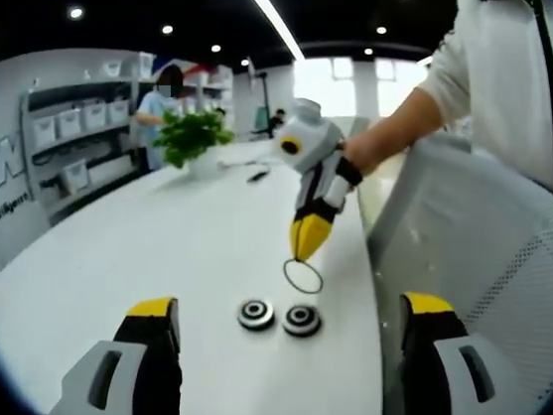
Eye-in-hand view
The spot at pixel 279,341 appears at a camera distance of 20cm.
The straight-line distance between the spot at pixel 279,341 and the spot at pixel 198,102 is 381cm.
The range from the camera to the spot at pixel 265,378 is 16cm.
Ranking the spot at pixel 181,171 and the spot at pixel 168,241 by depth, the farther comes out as the spot at pixel 181,171.
